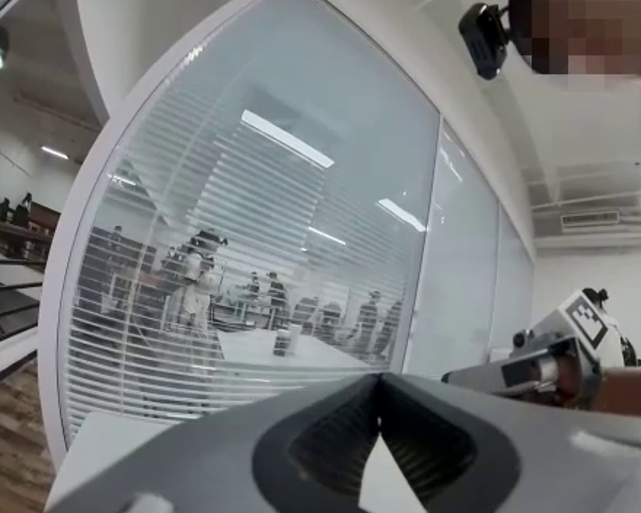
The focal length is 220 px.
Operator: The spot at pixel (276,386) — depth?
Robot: About 570 mm.
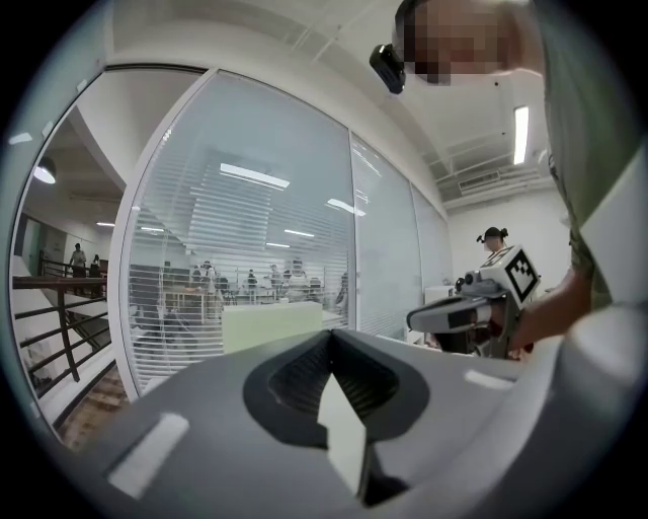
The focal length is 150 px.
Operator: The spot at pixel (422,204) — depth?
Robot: About 1828 mm.
